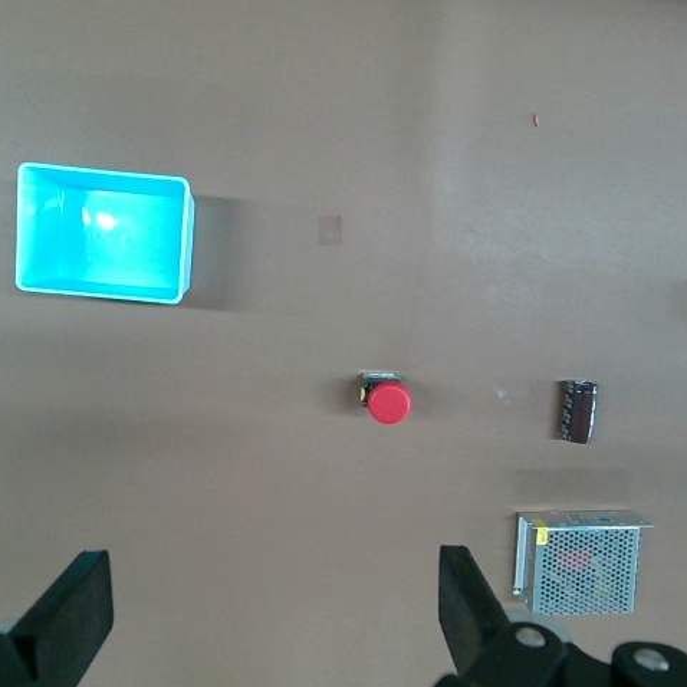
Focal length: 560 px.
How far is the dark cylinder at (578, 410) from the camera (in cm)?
58.8
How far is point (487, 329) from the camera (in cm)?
57.6
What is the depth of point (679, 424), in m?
0.598
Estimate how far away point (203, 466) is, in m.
0.583
